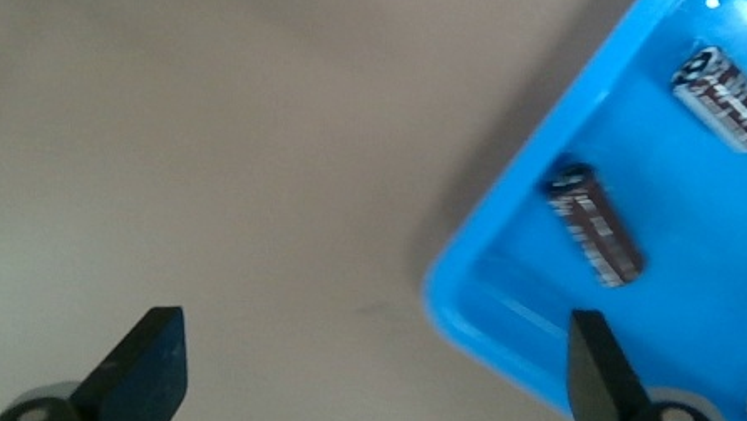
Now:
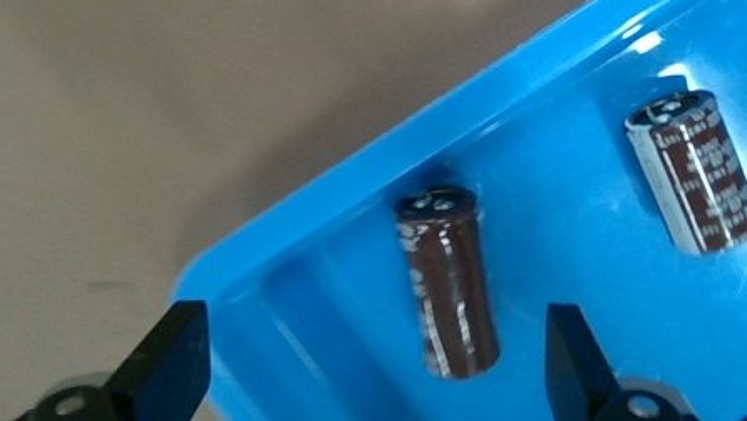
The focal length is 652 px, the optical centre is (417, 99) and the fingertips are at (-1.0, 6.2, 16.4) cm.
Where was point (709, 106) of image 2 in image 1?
[718, 58]
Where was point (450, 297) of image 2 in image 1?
[598, 235]
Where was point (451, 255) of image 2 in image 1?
[591, 209]
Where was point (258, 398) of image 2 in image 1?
[504, 343]
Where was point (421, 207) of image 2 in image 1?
[561, 185]
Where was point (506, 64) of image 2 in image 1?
[583, 81]
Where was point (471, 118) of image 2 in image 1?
[573, 118]
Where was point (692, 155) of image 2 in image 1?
[720, 92]
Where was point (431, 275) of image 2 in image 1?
[583, 226]
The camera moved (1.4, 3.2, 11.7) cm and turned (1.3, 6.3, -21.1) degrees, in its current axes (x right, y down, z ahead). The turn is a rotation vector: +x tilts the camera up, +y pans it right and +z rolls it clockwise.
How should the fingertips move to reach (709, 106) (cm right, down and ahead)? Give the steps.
Match in image 1: (718, 58)
Lens distortion: small
Without the rotation = (718, 58) rotated by (-1.3, -6.3, 21.1) degrees = (629, 168)
Parallax in x = 629 - 709 = -80 px
Pixels from centre = 629 - 417 = 212 px
Depth = (focal length * move right - pixels from centre * move ahead) / parallax = (652 * 1.4 - 212 * 11.7) / (-80) = (912.8 - 2480.4) / (-80) = -1567.6 / (-80) = 19.6 cm
Right of the camera = (x - centre x) * depth / focal length = (709 - 417) * 19.6 / 652 = 8.8 cm
Down from the camera = (y - centre y) * depth / focal length = (106 - 99) * 19.6 / 652 = 0.2 cm
Offset = (right, down, depth) - fingertips = (8.8, 0.2, 19.6) - (-1.0, 6.2, 16.4) = (9.8, -6.0, 3.2) cm
Is that point where the fingertips would close? no
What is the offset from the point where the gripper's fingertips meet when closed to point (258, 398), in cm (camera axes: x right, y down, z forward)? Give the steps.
Match in image 1: (504, 343)
Lens distortion: small
Without the rotation = (504, 343) rotated by (-1.3, -6.3, 21.1) degrees = (337, 362)
Parallax in x = 337 - 258 = 79 px
Pixels from centre = 337 - 417 = -80 px
Depth = (focal length * move right - pixels from centre * move ahead) / parallax = (652 * 1.4 - (-80) * 11.7) / 79 = (912.8 - (-936)) / 79 = 1848.8 / 79 = 23.4 cm
Right of the camera = (x - centre x) * depth / focal length = (258 - 417) * 23.4 / 652 = -5.7 cm
Down from the camera = (y - centre y) * depth / focal length = (398 - 99) * 23.4 / 652 = 10.7 cm
Offset = (right, down, depth) - fingertips = (-5.7, 10.7, 23.4) - (-1.0, 6.2, 16.4) = (-4.7, 4.5, 7.0) cm
Is that point where the fingertips would close? no
